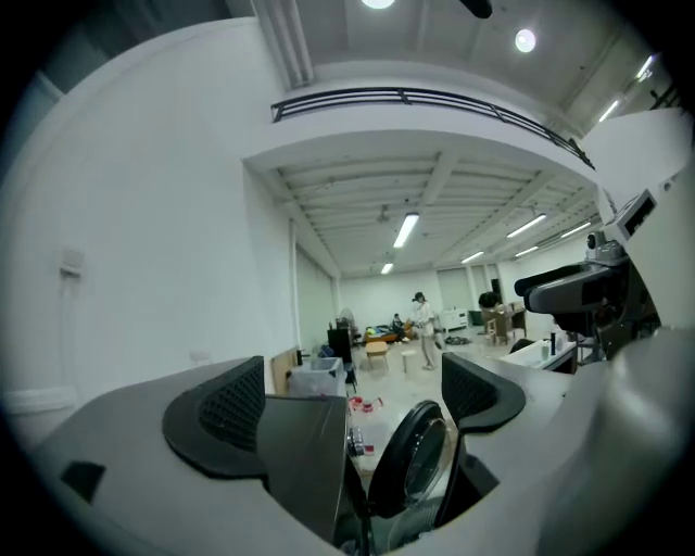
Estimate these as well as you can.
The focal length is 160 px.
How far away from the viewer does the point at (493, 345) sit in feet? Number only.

10.1

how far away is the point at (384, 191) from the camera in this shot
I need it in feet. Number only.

7.1

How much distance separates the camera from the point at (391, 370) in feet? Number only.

10.7

